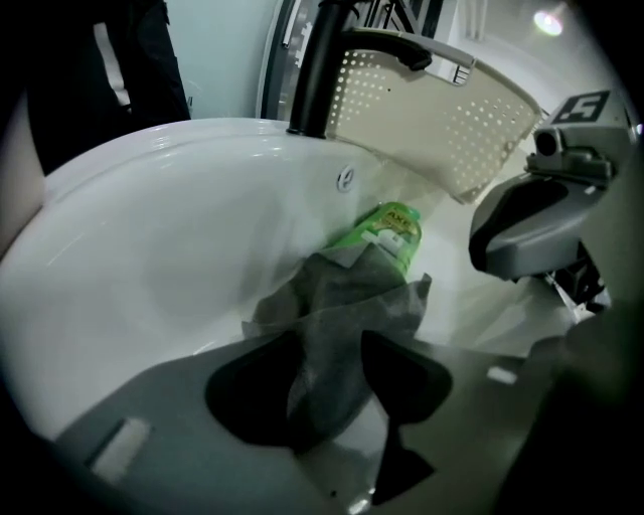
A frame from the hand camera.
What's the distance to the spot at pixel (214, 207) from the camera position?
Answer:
The spot at pixel (214, 207) sits about 66 mm away.
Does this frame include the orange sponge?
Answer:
No.
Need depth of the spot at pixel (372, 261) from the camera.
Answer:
Close to 130 mm.
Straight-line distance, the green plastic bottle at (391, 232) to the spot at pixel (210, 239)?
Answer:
It's about 189 mm.
